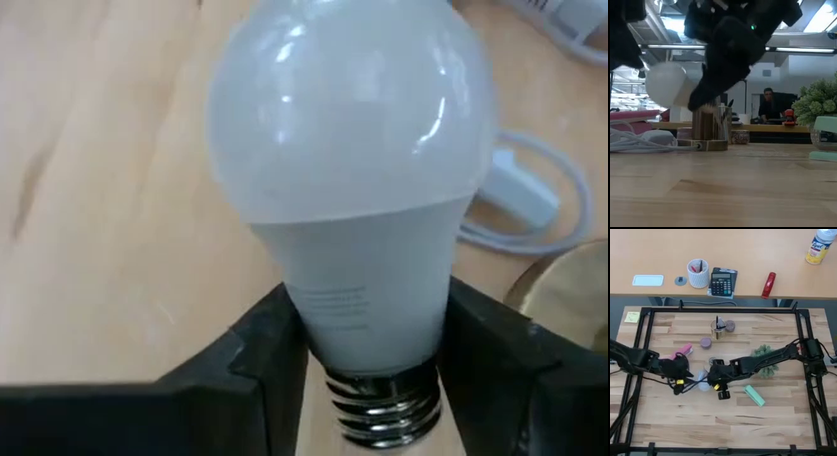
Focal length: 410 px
depth reading for the frosted-white rounded lightbulb @ column 349, row 165 - 0.061 m
depth reading for point column 334, row 196 - 0.063 m
depth reading for point column 352, row 240 - 0.066 m
depth reading for point column 460, row 284 - 0.094 m
depth reading for point column 111, row 215 - 0.161 m
depth reading for point column 250, row 76 - 0.064 m
depth to point column 312, row 181 - 0.063 m
the frosted-white rounded lightbulb @ column 349, row 165 to point column 111, row 215 dist - 0.127 m
